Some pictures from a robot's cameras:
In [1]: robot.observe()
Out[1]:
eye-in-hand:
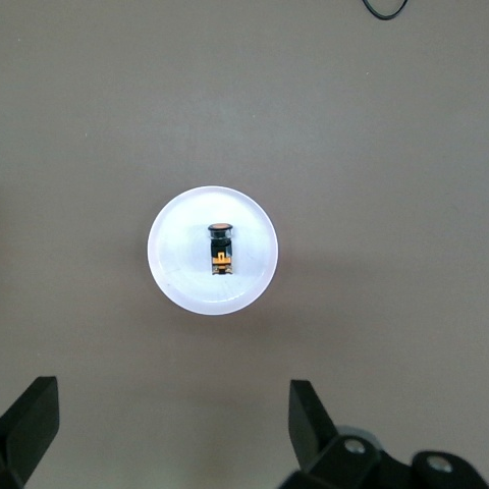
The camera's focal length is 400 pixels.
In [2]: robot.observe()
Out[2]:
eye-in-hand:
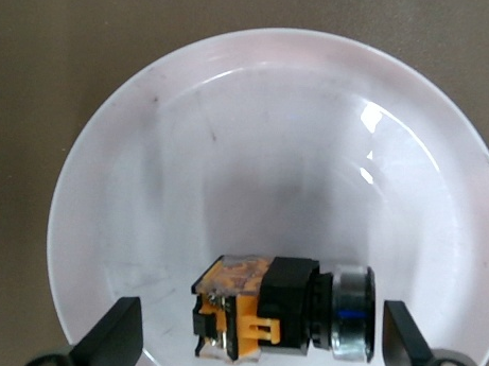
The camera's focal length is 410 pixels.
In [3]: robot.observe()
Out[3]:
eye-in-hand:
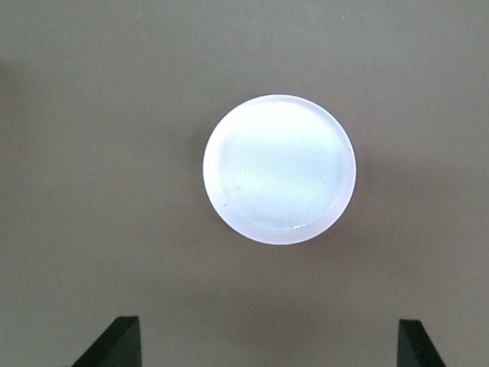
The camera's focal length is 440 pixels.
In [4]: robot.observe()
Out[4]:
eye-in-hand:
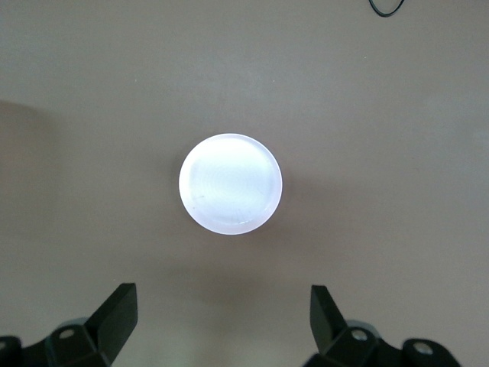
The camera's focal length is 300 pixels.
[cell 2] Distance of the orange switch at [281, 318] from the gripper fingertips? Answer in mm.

19 mm.

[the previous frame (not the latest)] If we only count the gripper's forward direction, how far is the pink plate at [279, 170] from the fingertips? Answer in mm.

388 mm.

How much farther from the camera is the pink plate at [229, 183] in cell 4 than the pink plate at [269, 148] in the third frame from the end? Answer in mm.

375 mm.

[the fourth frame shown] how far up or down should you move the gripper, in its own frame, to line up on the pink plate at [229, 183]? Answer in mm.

Up 17 mm.

